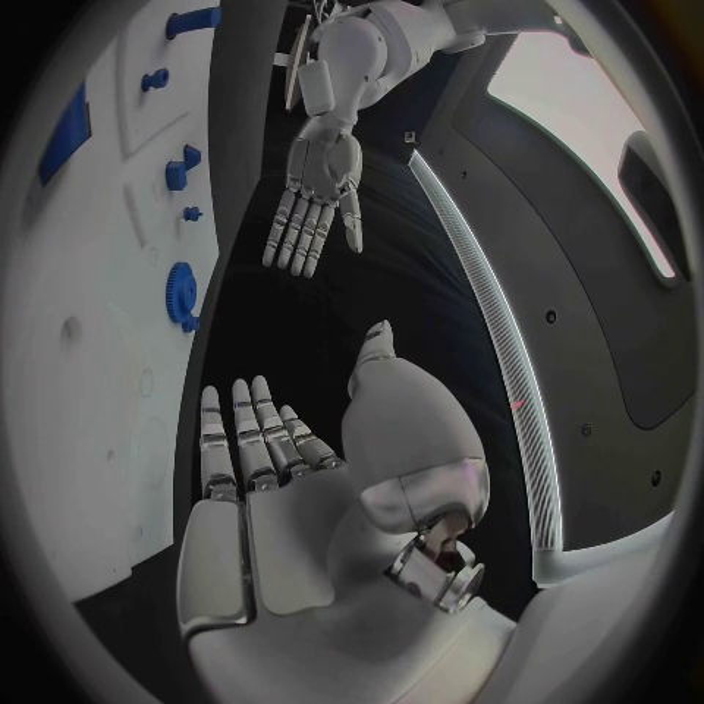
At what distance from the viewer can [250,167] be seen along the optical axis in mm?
414

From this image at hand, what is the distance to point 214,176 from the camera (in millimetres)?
232

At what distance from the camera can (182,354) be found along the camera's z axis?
0.22m

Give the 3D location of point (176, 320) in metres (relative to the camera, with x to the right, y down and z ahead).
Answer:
(-0.211, -0.031, 0.189)

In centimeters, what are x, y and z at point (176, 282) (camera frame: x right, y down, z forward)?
(-19.8, -6.5, 17.3)

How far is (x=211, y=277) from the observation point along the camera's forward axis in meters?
0.32

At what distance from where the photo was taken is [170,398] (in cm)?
19.2

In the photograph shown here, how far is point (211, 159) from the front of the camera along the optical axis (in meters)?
0.20

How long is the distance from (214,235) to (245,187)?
0.788ft

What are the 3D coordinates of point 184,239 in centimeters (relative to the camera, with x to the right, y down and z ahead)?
(-20.8, -11.4, 18.4)

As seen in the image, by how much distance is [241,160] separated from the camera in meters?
0.33

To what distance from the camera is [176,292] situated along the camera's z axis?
0.18 m

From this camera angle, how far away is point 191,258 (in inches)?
8.55
